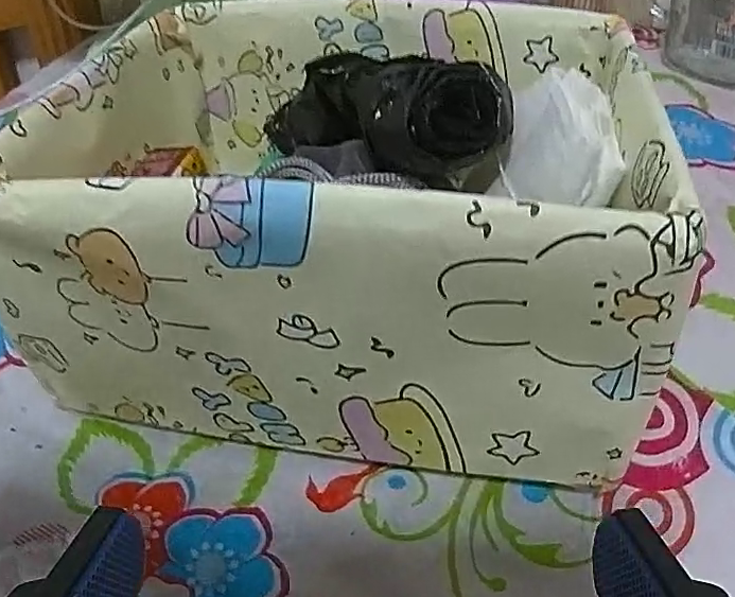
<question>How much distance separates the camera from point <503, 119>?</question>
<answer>19.0 cm</answer>
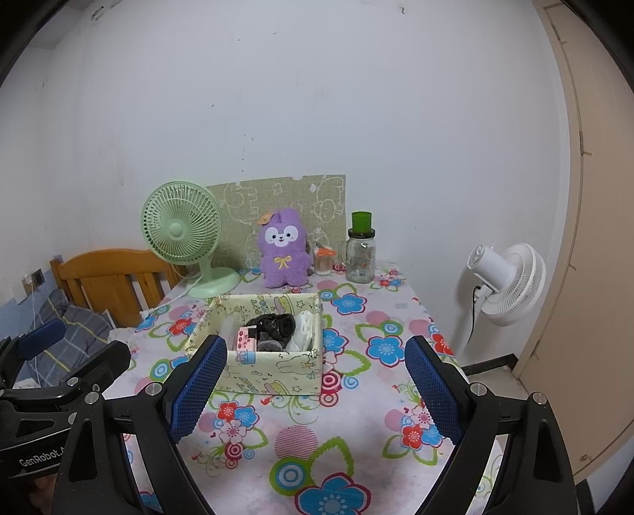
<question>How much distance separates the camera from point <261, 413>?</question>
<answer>30.8 cm</answer>
